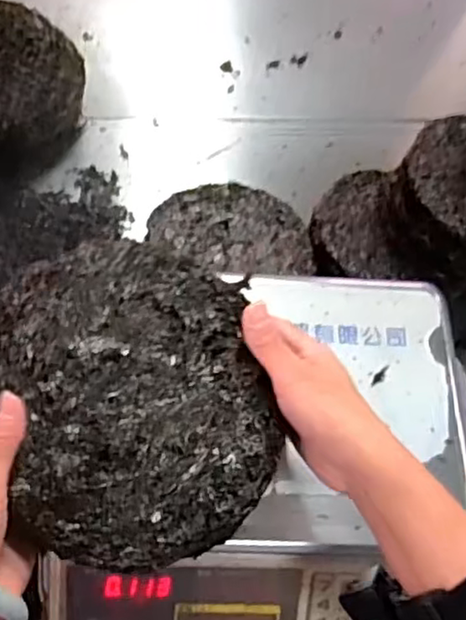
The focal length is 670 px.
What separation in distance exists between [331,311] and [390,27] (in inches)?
30.48

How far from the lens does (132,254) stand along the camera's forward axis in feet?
1.48

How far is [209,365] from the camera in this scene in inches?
17.43

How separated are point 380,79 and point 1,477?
0.97 m

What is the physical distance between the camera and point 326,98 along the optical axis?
43.35 inches

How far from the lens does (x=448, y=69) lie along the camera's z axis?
3.938 feet

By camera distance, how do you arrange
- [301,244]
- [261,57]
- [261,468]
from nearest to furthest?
1. [261,468]
2. [301,244]
3. [261,57]

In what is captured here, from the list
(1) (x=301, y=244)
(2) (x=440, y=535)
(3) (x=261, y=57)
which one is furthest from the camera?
(3) (x=261, y=57)

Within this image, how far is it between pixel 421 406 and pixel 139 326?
25.1 cm

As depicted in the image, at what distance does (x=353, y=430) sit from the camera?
0.39 metres

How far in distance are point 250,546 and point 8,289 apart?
26.3 centimetres

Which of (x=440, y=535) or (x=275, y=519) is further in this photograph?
(x=275, y=519)

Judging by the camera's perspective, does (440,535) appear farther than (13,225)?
No

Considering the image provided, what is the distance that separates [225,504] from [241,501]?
0.01m

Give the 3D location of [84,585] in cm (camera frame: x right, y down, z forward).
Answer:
(-11.4, 21.2, 48.8)

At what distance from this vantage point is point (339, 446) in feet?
1.28

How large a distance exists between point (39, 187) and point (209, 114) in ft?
0.94

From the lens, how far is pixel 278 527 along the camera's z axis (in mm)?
502

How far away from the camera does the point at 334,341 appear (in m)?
0.57

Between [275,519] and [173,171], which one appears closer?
[275,519]

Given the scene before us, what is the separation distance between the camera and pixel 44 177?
0.95 meters

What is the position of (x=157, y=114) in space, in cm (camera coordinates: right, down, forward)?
(-11.6, -28.8, 104.5)

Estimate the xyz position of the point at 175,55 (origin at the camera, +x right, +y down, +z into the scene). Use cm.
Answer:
(-9.3, -39.1, 110.5)
